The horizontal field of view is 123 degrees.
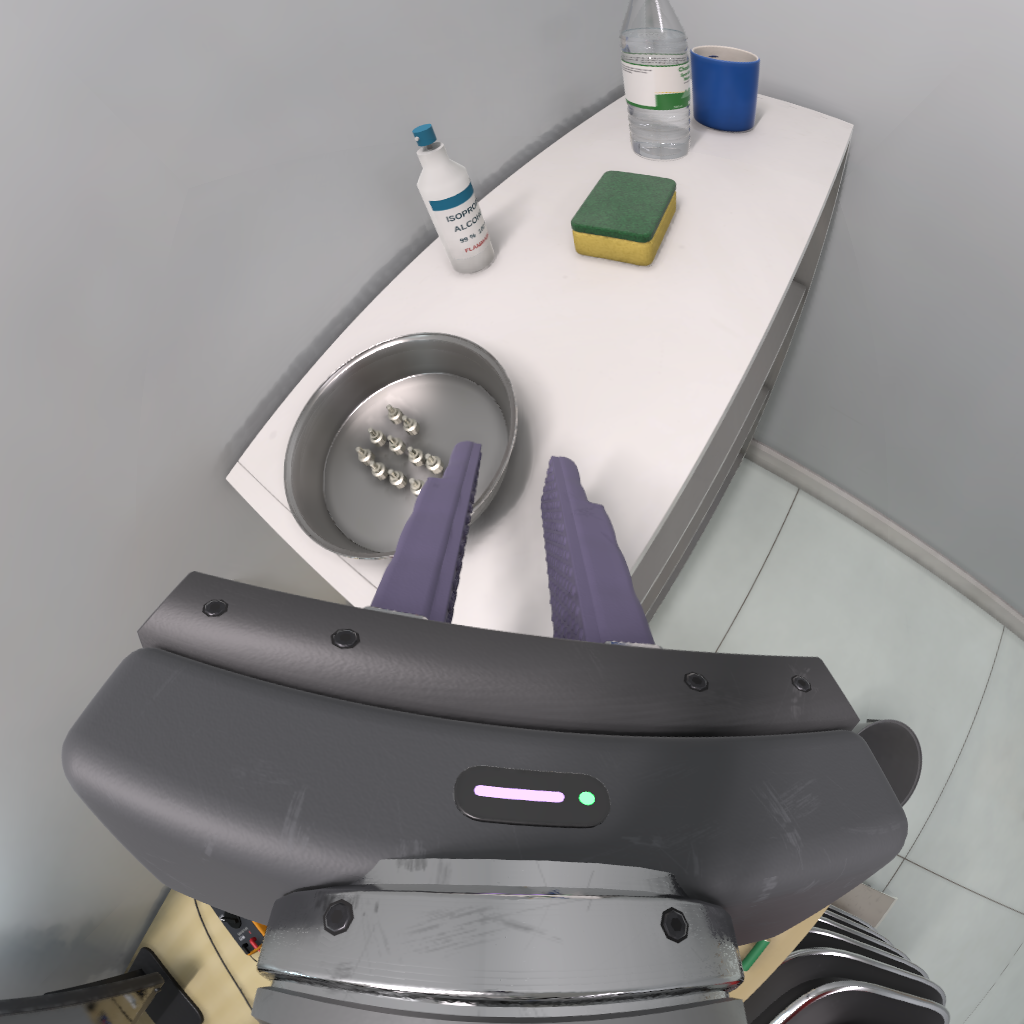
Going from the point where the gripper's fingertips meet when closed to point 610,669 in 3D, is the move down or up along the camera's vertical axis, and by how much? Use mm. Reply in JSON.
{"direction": "down", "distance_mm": 42}

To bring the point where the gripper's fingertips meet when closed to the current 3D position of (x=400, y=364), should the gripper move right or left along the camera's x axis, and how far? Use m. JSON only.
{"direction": "left", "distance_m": 0.076}

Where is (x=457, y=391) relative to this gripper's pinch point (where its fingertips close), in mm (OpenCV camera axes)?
(-35, -62, 95)

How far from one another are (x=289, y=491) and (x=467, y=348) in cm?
13.9

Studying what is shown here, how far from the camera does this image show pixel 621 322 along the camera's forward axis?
0.310 m

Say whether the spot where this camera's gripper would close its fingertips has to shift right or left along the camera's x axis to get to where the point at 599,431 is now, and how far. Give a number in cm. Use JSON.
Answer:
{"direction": "right", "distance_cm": 5.3}

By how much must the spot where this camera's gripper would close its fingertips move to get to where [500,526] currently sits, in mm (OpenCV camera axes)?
(-7, 25, 67)

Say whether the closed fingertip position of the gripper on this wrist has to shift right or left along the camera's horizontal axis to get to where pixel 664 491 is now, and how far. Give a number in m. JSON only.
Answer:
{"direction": "right", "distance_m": 0.086}

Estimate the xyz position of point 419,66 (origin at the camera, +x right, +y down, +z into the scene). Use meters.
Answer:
(-0.079, -0.378, 0.276)

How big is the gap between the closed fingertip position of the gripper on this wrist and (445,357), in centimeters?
13.0

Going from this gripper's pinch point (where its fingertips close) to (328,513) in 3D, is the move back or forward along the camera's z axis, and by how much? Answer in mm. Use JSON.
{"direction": "forward", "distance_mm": 82}

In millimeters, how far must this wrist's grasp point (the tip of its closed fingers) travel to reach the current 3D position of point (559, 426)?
95

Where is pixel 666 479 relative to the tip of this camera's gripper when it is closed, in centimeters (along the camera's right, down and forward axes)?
(8.8, -0.2, 5.5)

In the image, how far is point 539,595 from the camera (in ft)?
0.836

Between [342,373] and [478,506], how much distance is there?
146mm

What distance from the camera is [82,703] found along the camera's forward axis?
0.300 meters

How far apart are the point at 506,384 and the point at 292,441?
142mm

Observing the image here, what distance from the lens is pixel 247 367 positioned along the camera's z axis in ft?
1.088

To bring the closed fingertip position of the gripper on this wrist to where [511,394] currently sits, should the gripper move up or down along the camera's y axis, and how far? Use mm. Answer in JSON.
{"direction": "up", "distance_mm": 48}

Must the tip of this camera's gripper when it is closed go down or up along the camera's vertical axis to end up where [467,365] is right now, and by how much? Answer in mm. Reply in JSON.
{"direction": "up", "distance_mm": 77}
